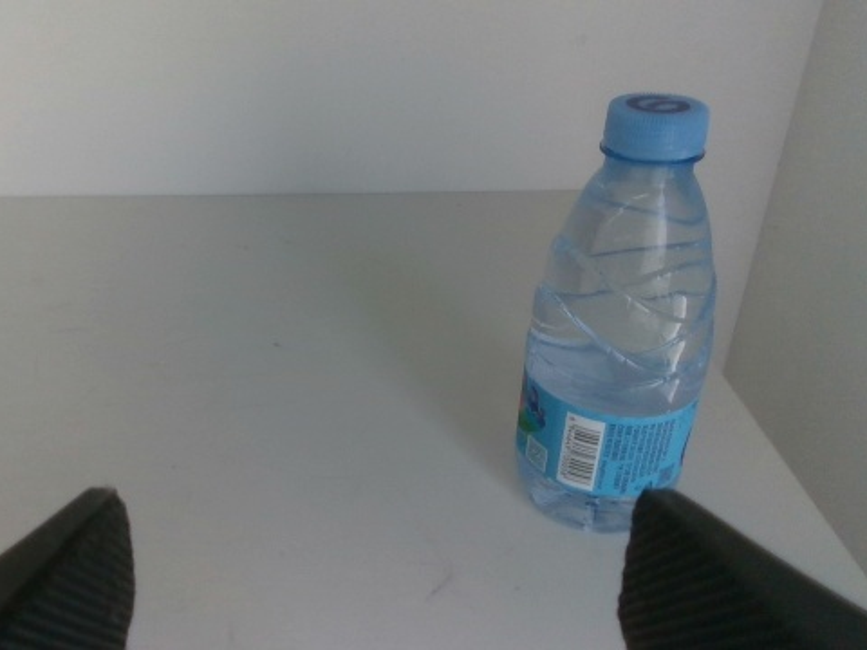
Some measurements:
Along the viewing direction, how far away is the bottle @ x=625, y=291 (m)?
I'd estimate 0.270 metres.

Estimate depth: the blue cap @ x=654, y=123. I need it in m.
Estimated at 0.246 metres.

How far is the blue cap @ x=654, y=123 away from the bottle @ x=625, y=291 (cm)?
approx 5.5 centimetres

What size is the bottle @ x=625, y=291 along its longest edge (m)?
About 0.163 metres.

